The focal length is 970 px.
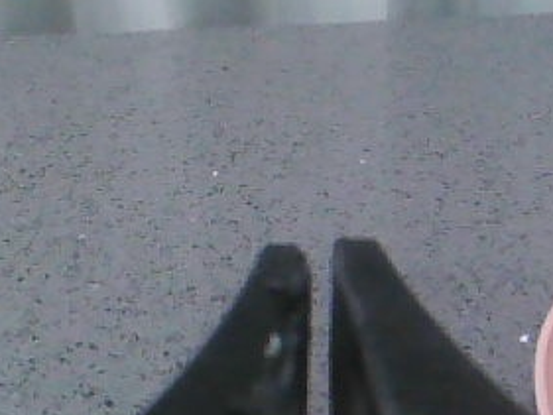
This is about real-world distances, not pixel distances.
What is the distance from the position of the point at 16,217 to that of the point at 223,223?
0.321ft

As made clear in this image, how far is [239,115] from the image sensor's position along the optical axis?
54.4 centimetres

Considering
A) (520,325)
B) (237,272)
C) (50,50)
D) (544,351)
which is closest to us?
(544,351)

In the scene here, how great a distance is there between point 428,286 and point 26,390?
0.514 ft

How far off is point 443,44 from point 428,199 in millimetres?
199

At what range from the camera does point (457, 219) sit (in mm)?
437

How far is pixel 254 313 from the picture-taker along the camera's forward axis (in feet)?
0.312

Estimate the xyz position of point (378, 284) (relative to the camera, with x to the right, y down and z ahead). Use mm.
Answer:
(11, 8, 101)

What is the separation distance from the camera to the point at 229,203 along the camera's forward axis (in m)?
0.461

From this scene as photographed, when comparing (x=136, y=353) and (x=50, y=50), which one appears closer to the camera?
(x=136, y=353)

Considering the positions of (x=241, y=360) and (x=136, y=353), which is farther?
(x=136, y=353)

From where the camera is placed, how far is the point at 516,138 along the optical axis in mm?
500

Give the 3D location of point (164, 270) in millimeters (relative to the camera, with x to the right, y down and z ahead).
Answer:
(-47, 26, 418)

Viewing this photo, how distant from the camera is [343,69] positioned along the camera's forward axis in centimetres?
59.0

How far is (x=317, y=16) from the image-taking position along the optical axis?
695mm

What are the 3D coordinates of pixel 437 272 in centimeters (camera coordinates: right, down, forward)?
(6.6, 2.6, 40.3)

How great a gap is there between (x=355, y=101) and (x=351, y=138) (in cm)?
4.7

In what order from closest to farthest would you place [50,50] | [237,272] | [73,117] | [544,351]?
[544,351] → [237,272] → [73,117] → [50,50]

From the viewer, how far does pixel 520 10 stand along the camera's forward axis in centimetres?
67.9

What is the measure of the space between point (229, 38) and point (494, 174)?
0.248 meters

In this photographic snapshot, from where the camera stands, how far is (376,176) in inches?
18.76

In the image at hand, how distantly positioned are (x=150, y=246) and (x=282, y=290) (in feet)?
1.115

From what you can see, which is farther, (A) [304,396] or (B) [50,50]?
(B) [50,50]
